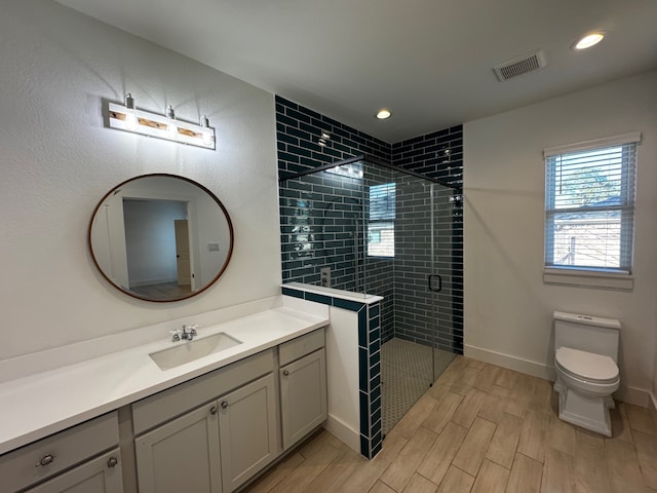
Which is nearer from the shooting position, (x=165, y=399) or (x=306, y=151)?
(x=165, y=399)

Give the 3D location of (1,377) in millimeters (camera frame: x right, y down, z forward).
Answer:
(-1487, 595, 1199)

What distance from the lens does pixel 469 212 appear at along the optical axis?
9.61ft

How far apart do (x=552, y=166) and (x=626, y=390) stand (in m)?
1.99

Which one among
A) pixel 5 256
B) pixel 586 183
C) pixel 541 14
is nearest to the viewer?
pixel 5 256

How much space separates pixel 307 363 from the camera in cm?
179

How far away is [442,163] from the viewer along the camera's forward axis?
10.2ft

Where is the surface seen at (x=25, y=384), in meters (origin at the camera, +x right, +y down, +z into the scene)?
(-1.38, 0.63, 1.20)

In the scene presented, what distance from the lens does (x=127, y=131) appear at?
1521mm

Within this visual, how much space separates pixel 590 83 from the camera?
7.16 ft

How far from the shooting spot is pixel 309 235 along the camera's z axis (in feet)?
8.21

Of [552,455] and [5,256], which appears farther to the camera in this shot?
[552,455]

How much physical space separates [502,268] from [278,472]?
2.66m

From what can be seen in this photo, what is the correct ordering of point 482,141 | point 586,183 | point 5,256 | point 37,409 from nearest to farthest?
point 37,409 → point 5,256 → point 586,183 → point 482,141

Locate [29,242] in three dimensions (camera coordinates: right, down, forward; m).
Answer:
(-1.44, -0.02, 1.27)

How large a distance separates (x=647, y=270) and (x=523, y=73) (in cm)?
183

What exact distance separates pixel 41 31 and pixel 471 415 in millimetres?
3610

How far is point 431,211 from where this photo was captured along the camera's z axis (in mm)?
2732

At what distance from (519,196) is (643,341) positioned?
4.89 ft

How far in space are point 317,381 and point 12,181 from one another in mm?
1983

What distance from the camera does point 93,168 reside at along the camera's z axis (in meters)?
1.43

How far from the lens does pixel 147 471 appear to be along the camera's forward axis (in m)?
1.15

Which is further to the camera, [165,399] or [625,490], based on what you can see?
[625,490]
